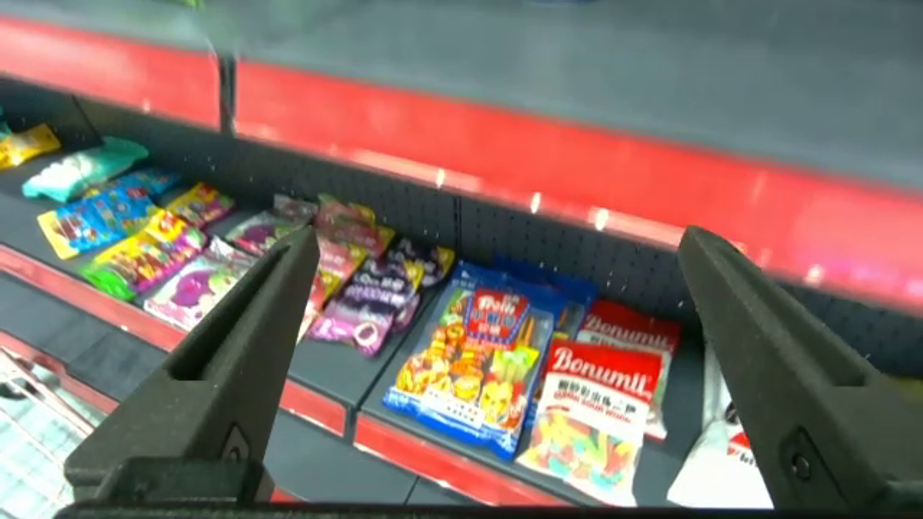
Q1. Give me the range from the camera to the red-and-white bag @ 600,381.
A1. 53.9 cm

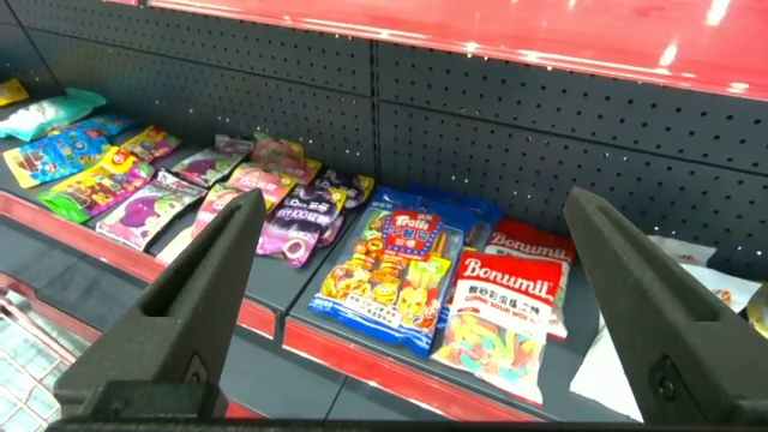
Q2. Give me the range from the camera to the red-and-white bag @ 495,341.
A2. 45.5 cm

